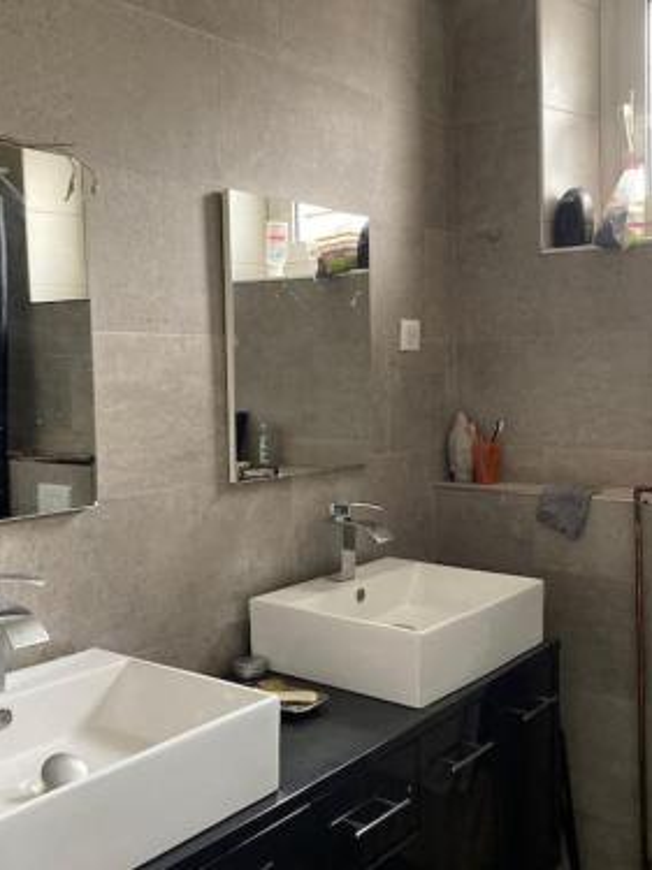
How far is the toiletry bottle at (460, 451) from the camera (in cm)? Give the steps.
Edge pixels: (463, 411), (458, 482)
Real span ≈ 20.6 cm
Apparent span = √((463 - 458)² + (482 - 411)²) = 71 px
Focal length ≈ 950 px
Distance = focal length · real span / apparent span = 950 · 20.6 / 71 = 275.6 cm
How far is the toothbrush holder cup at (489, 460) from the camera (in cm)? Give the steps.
Edge pixels: (487, 435), (487, 484)
Real span ≈ 14.2 cm
Apparent span = 484 - 435 = 49 px
Distance = focal length · real span / apparent span = 950 · 14.2 / 49 = 275.3 cm
